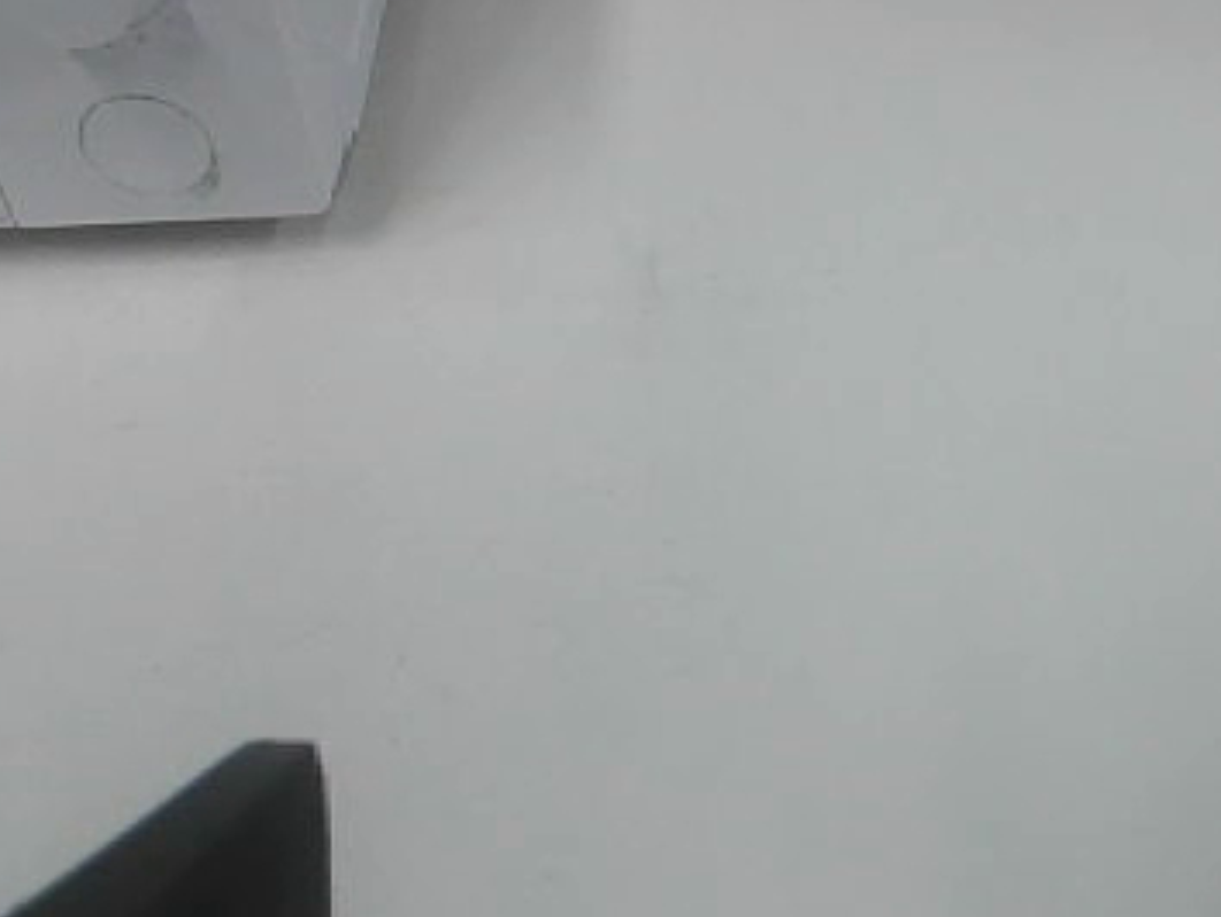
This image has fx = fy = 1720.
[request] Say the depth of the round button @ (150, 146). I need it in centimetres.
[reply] about 49.2 centimetres
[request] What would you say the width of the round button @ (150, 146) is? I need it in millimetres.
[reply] about 36 millimetres
